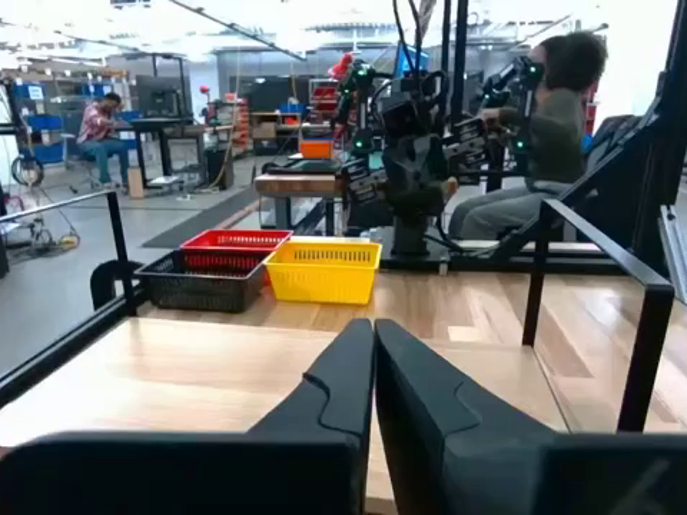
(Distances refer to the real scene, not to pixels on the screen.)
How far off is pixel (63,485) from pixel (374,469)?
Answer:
27.8 cm
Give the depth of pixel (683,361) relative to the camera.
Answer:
47.6 cm
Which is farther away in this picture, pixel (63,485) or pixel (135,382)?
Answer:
pixel (135,382)
